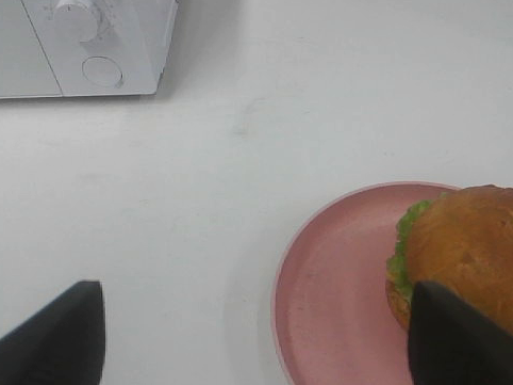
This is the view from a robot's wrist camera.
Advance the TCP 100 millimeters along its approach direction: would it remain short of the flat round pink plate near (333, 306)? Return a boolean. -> True
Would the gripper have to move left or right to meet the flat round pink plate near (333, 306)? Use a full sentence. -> To line up with the flat round pink plate near (333, 306), the gripper must shift right.
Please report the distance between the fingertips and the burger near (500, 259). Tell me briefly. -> The burger near (500, 259) sits 8.4 inches from the gripper's fingertips.
